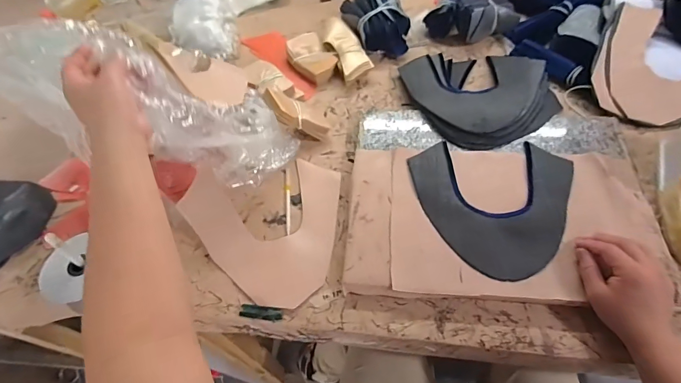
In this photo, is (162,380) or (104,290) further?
(104,290)

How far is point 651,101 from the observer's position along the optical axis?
0.646 meters

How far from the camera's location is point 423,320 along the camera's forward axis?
47.3 centimetres

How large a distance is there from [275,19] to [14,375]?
132.7cm

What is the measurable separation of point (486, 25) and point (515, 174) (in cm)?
30.9

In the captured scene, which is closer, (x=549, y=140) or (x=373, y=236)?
(x=373, y=236)

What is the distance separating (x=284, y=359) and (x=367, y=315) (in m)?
0.692

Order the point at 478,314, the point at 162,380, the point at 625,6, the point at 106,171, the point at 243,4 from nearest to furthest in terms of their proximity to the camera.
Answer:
1. the point at 162,380
2. the point at 106,171
3. the point at 478,314
4. the point at 625,6
5. the point at 243,4

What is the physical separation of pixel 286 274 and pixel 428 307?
187 mm

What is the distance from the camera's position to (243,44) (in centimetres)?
76.4

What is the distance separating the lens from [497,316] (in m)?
0.470

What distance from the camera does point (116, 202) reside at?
354 mm

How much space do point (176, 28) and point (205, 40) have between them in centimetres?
7.2

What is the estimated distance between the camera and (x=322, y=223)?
548mm

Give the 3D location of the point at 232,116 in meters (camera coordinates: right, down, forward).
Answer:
(-0.136, -0.095, 0.487)

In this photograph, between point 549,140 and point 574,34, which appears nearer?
point 549,140

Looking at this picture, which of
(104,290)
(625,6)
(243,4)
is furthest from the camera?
(243,4)

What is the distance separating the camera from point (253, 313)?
1.584 ft

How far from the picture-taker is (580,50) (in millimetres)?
647

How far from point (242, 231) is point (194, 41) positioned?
402mm

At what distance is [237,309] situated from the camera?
19.14 inches

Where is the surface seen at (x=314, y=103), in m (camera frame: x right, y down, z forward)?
(-0.045, -0.153, 0.675)

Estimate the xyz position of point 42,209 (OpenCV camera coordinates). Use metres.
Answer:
(-0.448, 0.026, 0.580)
